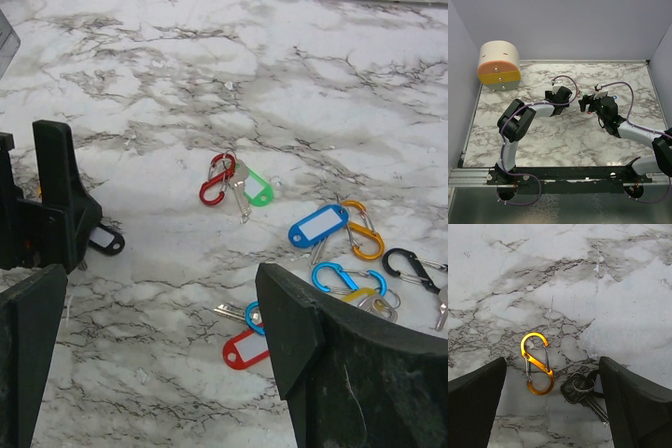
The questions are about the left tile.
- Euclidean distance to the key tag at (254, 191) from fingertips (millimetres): 184
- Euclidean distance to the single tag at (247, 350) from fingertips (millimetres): 142
